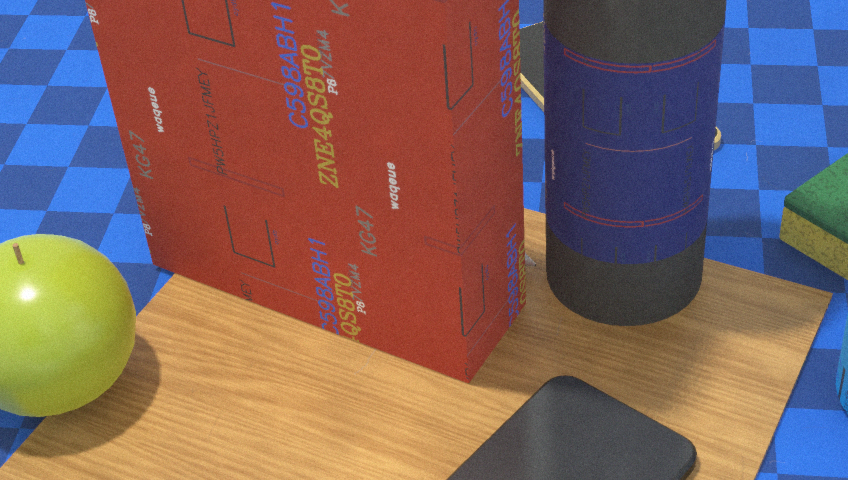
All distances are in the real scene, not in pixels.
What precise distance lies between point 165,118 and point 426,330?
152mm

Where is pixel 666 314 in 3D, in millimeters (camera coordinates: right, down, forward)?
(114, 35, 681)

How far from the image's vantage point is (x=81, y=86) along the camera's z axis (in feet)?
2.829

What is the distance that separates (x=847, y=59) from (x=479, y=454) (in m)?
0.365

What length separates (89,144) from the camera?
0.819m

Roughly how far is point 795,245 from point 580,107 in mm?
169

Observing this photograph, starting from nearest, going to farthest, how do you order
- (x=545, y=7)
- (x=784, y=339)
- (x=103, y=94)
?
(x=545, y=7) → (x=784, y=339) → (x=103, y=94)

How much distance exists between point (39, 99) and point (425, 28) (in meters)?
0.392

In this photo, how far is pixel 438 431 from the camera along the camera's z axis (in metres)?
0.640

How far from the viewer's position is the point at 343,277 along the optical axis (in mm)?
658

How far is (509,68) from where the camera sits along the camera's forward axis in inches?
23.36

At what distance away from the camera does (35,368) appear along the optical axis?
615mm

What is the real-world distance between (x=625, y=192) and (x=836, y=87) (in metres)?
0.246

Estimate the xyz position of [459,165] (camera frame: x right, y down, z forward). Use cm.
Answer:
(1.4, -3.0, 57.8)

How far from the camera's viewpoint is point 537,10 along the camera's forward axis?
89.2cm

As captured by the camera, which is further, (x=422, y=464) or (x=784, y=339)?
(x=784, y=339)

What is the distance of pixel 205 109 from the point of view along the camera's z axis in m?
0.633

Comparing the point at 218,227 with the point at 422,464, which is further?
the point at 218,227

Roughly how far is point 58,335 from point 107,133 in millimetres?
236

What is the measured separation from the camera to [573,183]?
63.7cm

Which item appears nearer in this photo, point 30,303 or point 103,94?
point 30,303

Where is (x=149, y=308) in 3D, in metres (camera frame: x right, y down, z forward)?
(-0.135, 0.034, 0.711)

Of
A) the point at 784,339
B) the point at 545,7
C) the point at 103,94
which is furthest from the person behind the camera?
the point at 103,94
